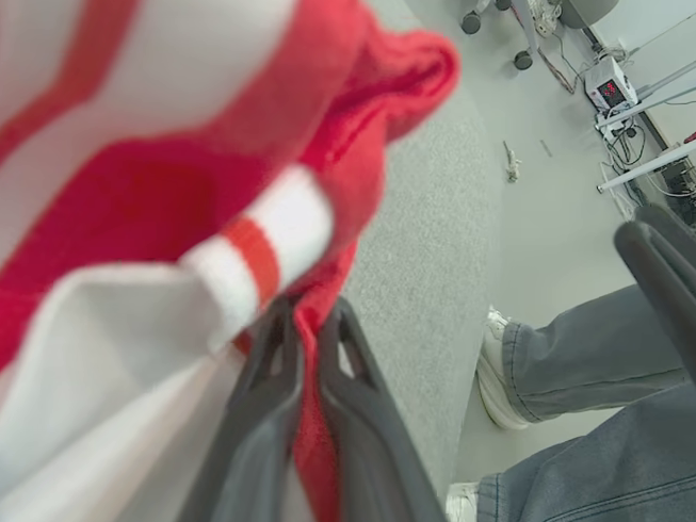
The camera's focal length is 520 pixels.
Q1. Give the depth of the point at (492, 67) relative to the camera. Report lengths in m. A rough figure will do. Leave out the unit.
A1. 1.8

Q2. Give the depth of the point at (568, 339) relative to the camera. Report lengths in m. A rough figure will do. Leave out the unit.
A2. 0.8

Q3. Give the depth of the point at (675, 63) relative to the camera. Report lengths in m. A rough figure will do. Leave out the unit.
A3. 3.0

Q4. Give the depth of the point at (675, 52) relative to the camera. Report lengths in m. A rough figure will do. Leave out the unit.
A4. 3.0

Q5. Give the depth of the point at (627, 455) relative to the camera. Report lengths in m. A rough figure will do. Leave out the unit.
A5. 0.6

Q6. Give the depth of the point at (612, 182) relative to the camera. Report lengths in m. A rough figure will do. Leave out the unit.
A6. 2.3

